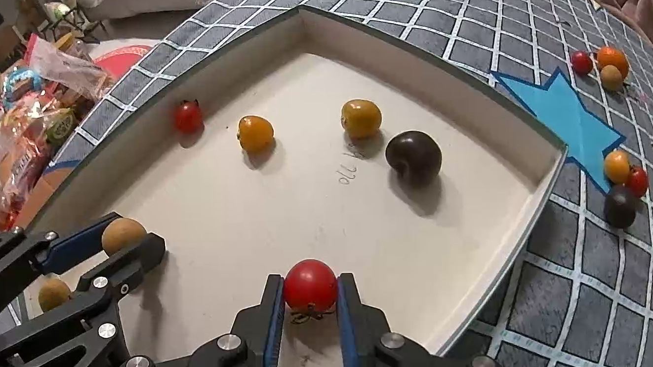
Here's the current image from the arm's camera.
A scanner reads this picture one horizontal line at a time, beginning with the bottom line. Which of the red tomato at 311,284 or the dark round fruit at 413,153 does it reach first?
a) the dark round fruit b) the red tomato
b)
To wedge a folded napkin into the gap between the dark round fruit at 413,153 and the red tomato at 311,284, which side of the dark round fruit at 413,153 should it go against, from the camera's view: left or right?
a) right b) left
b)
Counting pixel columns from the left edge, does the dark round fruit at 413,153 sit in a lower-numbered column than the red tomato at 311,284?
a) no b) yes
a)
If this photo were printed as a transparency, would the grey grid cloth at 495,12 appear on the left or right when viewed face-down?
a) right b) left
b)
